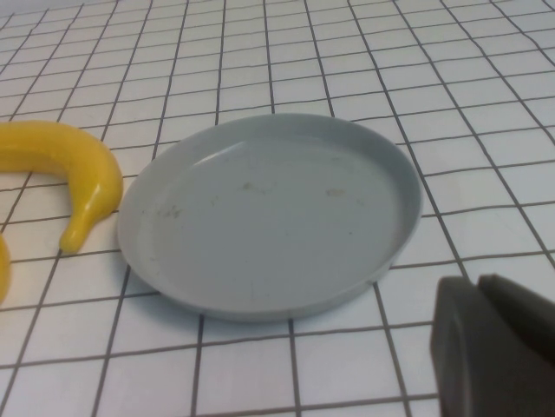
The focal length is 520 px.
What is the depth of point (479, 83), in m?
0.44
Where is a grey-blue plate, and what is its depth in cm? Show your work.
Pixel: (270, 218)
Edge pixels: (118, 217), (420, 217)
Size in pixels = 420 - 118 = 302 px
Actual size ~ 18.4 cm
Depth = focal length * actual size / size in pixels = 520 * 18.4 / 302 = 31.7 cm
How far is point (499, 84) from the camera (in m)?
0.43
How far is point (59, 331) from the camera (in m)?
0.29
